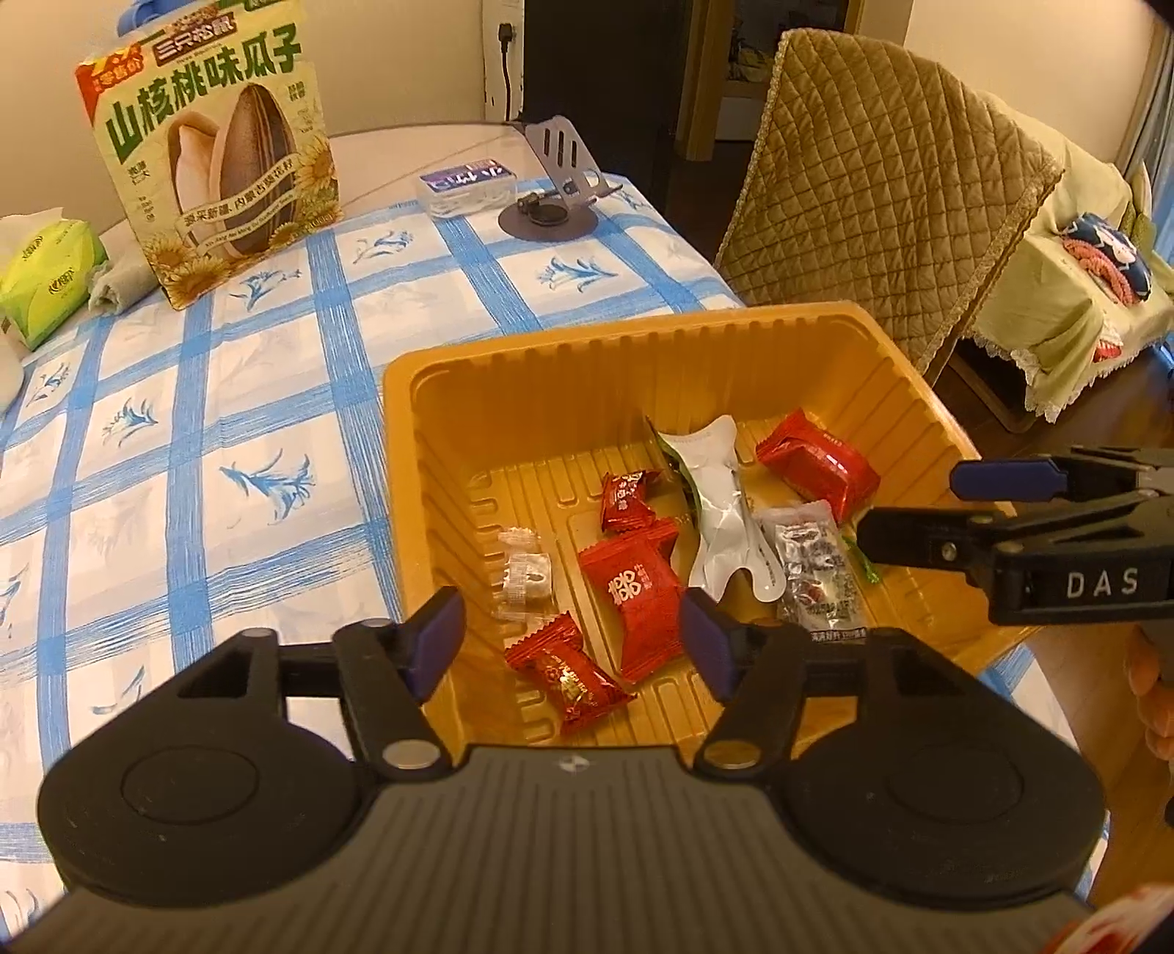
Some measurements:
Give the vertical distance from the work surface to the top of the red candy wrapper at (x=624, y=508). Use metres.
0.02 meters
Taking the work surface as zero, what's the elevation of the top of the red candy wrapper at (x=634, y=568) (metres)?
0.03 meters
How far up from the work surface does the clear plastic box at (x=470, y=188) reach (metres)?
0.03 meters
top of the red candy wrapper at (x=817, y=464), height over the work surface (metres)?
0.03 meters
